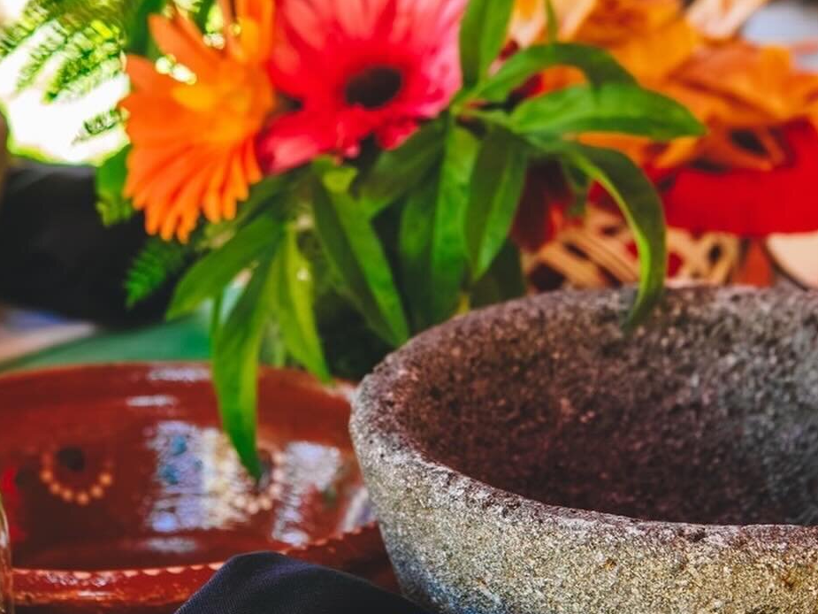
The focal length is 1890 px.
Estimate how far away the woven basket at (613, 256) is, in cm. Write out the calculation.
Endpoints: (525, 256), (746, 251)
Real size ≈ 10.4 cm
Size in the image = √((746 − 525)² + (256 − 251)²) = 221 px
Distance from the camera = focal length × real size / size in the image = 1890 × 10.4 / 221 = 88.9 cm
